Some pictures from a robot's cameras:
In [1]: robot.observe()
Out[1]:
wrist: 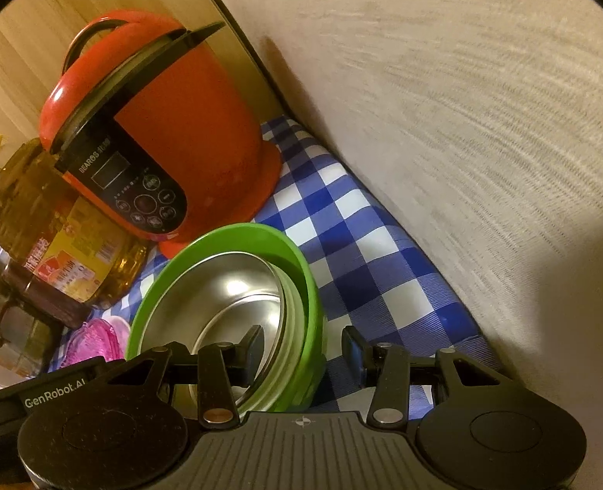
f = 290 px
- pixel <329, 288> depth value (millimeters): 221
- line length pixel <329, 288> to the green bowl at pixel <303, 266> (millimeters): 102
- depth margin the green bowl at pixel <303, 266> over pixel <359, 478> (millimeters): 86
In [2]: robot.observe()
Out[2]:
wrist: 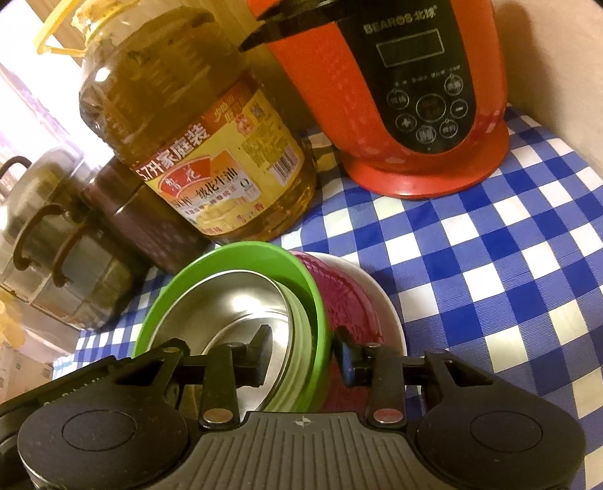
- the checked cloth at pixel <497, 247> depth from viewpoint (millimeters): 196
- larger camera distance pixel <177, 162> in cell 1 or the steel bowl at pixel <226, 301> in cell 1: pixel <177, 162> in cell 1
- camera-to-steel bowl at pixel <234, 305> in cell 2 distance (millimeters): 178
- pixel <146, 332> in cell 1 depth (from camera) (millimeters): 154
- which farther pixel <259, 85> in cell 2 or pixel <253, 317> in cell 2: pixel <259, 85> in cell 2
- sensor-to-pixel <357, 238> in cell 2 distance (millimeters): 274
